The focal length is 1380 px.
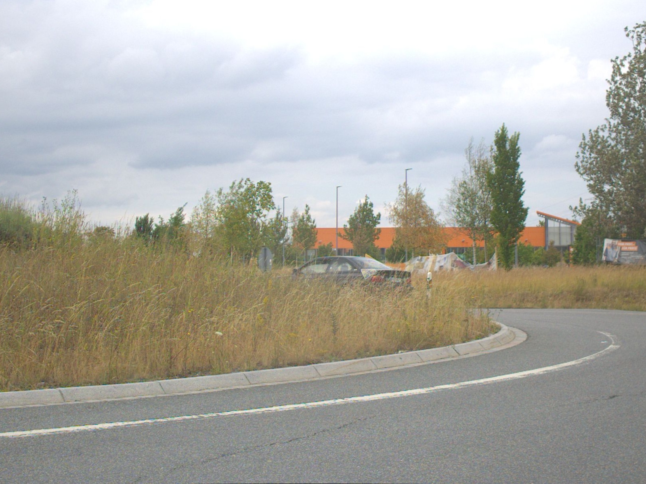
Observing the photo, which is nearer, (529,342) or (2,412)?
(2,412)

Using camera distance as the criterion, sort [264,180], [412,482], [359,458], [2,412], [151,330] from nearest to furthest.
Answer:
[412,482] < [359,458] < [2,412] < [151,330] < [264,180]

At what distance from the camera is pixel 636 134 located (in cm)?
5175

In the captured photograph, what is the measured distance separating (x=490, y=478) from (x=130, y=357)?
5.50 m

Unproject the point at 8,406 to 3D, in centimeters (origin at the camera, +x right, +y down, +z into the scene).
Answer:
(-256, 133, 1125)

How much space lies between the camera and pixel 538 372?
566 inches

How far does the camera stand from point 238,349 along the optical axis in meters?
14.0

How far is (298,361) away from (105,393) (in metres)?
2.76

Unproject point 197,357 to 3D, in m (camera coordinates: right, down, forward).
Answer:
(-1.21, 1.10, 13.23)

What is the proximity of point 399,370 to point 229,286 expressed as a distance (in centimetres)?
527

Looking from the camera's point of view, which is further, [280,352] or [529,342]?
[529,342]

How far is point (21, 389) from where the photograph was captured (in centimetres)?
1174

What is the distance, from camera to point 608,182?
54.8 m

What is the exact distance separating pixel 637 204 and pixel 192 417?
42230mm

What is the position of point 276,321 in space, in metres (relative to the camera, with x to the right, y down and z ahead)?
(-0.60, 1.01, 17.66)

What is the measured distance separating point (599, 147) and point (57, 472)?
1877 inches

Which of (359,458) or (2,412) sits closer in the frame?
(359,458)

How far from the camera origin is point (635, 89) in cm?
5351

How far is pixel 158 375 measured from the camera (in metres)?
12.8

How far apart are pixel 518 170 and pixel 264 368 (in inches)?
1857

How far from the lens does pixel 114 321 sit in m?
15.3

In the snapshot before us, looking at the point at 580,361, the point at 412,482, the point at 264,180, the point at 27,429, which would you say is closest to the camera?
the point at 412,482

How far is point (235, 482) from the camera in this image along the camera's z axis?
315 inches
